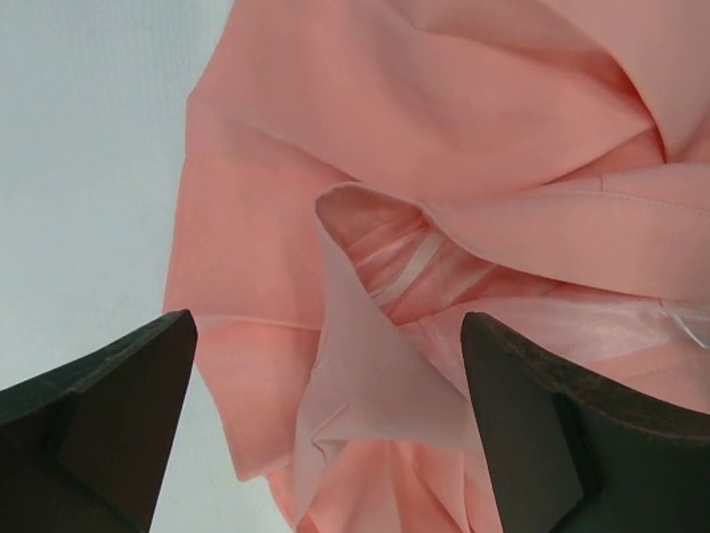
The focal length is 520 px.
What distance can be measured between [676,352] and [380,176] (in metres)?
0.15

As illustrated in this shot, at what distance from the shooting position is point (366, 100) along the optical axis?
0.846 feet

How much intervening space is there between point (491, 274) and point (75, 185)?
0.22 metres

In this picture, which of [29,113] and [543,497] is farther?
[29,113]

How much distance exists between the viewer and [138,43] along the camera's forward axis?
0.841 feet

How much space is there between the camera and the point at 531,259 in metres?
0.20

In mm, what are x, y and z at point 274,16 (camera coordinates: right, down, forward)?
(-39, -122, 252)

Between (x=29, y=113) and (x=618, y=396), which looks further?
(x=29, y=113)

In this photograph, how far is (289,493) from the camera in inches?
11.62

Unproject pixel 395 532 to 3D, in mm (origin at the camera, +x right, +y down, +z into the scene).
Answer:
(22, 146, 286)

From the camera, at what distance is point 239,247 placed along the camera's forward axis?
273 mm

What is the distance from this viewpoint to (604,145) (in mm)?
235

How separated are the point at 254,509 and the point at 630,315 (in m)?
0.23

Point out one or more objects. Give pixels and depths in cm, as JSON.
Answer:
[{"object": "pink skirt", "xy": [450, 97], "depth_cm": 25.4}]

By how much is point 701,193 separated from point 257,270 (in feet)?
0.67

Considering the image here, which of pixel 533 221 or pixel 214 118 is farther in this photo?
pixel 214 118

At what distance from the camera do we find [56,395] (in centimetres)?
8.5

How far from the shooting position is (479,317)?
0.443 feet
